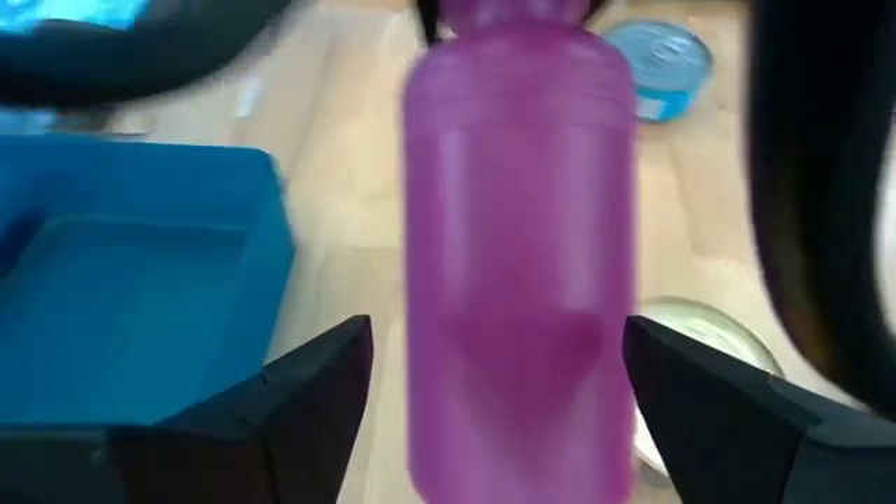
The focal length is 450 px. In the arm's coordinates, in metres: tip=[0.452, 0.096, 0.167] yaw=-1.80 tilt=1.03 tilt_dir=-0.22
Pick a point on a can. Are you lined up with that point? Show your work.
Can: pixel (667, 55)
Spot straight below the gripper: (493, 335)
Error right in the picture ≈ 0.156 m
Error up in the picture ≈ 0.288 m
Picture right, in the arm's axes = (cos(yaw), sin(yaw)) = (cos(-1.80), sin(-1.80)) = (-0.227, -0.974)
Picture up, in the arm's axes = (-sin(yaw), cos(yaw)) = (0.974, -0.227)
Move = error right × picture right + error up × picture up = 0.156 × (-0.227, -0.974) + 0.288 × (0.974, -0.227) = (0.245, -0.217) m
New position = tip + move = (0.452, 0.096) + (0.245, -0.217) = (0.697, -0.121) m
Distance to move = √(0.245² + (-0.217)²) = 0.327 m
Lined up (within 0.02 m)? 0.327 ≥ 0.02, so no
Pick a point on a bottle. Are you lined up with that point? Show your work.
Bottle: pixel (521, 90)
Spot straight below the gripper: (493, 335)
Error right in the picture ≈ 0.006 m
Error up in the picture ≈ 0.040 m
Picture right, in the arm's axes = (cos(yaw), sin(yaw)) = (cos(-1.80), sin(-1.80)) = (-0.227, -0.974)
Picture up, in the arm's axes = (-sin(yaw), cos(yaw)) = (0.974, -0.227)
Move = error right × picture right + error up × picture up = 0.006 × (-0.227, -0.974) + 0.040 × (0.974, -0.227) = (0.038, -0.015) m
New position = tip + move = (0.452, 0.096) + (0.038, -0.015) = (0.490, 0.081) m
Distance to move = √(0.038² + (-0.015)²) = 0.041 m
Lined up (within 0.02 m)? 0.041 ≥ 0.02, so no
